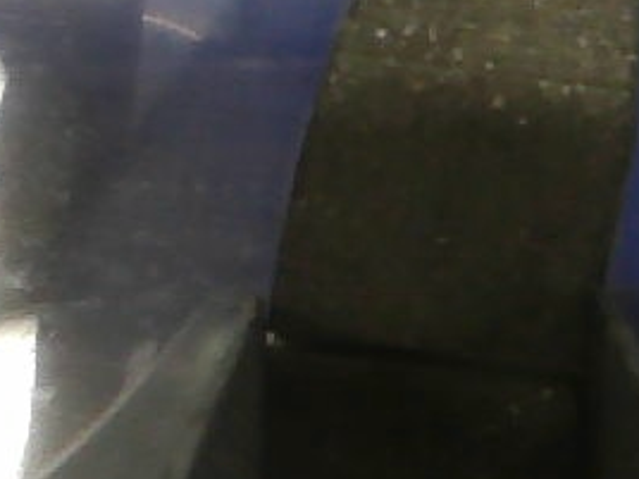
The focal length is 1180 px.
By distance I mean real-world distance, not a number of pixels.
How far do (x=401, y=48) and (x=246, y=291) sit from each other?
372 mm

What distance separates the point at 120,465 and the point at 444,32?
48 millimetres

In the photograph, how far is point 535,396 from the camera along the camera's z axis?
0.116 meters

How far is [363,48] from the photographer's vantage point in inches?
4.38

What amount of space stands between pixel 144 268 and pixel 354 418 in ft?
1.232

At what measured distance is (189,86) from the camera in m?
0.572

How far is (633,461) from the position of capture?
0.097 metres

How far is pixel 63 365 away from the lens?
45.3 centimetres

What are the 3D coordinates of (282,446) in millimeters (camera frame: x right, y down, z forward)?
(-4, 20, 122)

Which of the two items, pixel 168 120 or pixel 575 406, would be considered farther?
pixel 168 120

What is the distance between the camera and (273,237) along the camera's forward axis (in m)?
0.495

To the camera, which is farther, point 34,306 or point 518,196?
point 34,306

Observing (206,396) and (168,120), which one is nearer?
(206,396)

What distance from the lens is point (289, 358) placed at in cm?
11.8

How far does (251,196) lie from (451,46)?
0.408 m

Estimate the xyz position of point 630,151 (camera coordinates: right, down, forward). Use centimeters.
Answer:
(3.1, -0.9, 11.7)

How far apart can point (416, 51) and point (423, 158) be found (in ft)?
0.033

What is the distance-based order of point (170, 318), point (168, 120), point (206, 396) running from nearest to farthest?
1. point (206, 396)
2. point (170, 318)
3. point (168, 120)

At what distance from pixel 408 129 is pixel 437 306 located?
17 millimetres

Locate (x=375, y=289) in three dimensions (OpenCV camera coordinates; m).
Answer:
(0.005, 0.005, 0.114)

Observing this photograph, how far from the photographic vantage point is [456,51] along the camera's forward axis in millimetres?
108

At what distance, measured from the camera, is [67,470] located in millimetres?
90

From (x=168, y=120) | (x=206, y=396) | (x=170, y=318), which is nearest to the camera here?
(x=206, y=396)
